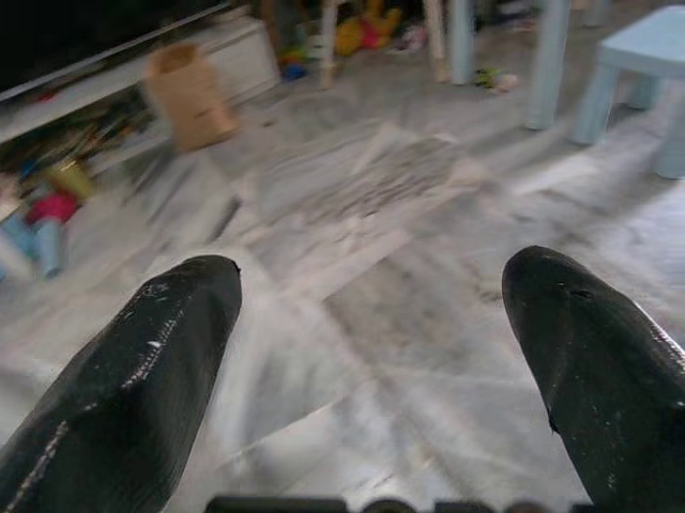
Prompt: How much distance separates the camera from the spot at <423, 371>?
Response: Depth: 90.0 centimetres.

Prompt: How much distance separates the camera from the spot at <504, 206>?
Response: Depth: 117.3 centimetres.

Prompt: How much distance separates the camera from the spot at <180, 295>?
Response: Depth: 7.2 centimetres.

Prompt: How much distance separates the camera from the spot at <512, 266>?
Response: Depth: 10.2 centimetres.

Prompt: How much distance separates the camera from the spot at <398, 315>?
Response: Depth: 99.9 centimetres.

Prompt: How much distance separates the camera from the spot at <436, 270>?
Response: Depth: 106.6 centimetres.

